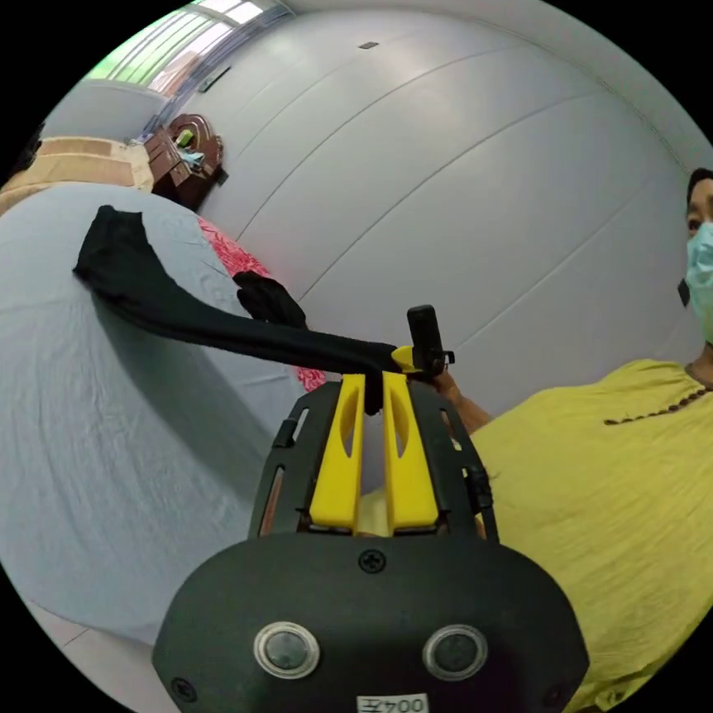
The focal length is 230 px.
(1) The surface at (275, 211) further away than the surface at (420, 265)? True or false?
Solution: true
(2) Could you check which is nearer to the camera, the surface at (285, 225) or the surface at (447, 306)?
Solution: the surface at (447, 306)
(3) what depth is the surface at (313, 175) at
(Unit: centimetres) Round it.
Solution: 100 cm
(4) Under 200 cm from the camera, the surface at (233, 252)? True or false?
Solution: true
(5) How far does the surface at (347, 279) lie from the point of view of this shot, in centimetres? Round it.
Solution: 103 cm
